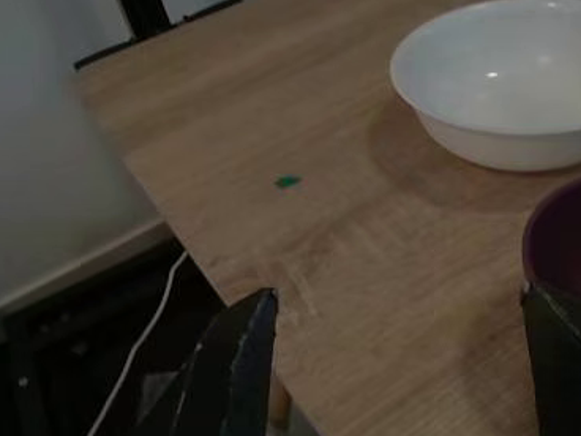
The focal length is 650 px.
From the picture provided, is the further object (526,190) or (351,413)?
(526,190)

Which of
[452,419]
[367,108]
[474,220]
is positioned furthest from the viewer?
[367,108]

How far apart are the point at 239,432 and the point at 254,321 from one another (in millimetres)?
19

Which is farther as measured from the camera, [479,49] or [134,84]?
[134,84]

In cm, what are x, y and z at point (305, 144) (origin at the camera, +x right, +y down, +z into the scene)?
(1.0, -4.8, 42.1)

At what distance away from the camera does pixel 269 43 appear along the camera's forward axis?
1.771ft

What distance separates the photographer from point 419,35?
1.311 ft

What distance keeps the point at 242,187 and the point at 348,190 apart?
0.217ft

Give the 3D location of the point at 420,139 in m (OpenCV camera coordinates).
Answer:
(0.083, -0.050, 0.406)

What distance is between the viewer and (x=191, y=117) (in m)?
0.473

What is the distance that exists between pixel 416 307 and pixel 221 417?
0.236 m

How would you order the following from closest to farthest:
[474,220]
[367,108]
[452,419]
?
[452,419] < [474,220] < [367,108]

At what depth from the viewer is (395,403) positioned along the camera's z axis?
0.873 feet

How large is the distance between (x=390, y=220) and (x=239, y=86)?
0.199 meters

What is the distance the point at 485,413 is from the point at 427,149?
18.8 cm

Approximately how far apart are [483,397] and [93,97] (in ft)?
1.304

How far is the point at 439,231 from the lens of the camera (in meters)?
0.335

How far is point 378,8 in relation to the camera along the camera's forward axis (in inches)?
21.84

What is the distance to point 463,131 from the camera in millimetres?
330

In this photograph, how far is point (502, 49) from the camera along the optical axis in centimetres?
40.1

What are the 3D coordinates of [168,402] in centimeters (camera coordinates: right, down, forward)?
(-1.5, 2.3, 8.2)

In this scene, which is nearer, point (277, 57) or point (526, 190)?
point (526, 190)

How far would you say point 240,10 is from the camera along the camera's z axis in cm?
59.6
